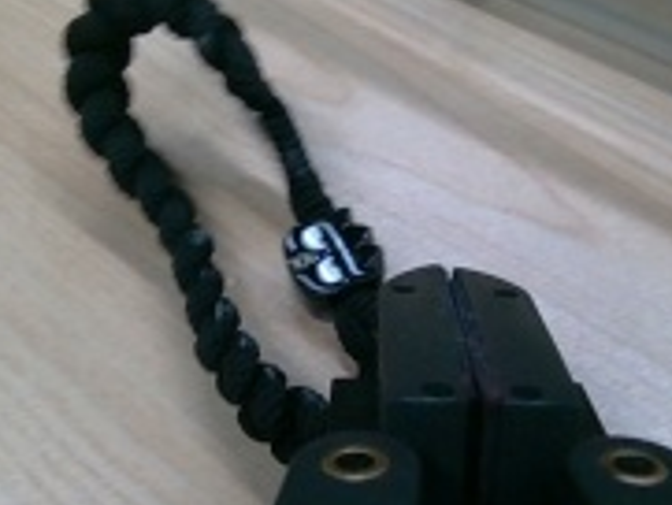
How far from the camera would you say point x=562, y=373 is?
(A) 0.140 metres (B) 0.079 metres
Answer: (B)
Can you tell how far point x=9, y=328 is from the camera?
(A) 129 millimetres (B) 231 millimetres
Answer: (A)
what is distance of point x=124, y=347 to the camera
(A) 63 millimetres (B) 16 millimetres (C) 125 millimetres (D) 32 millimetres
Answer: (C)
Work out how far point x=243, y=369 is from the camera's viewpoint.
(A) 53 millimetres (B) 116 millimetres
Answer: (B)
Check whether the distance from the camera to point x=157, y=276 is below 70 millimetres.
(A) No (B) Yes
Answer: (A)
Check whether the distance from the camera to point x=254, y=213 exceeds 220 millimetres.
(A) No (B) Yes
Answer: (A)
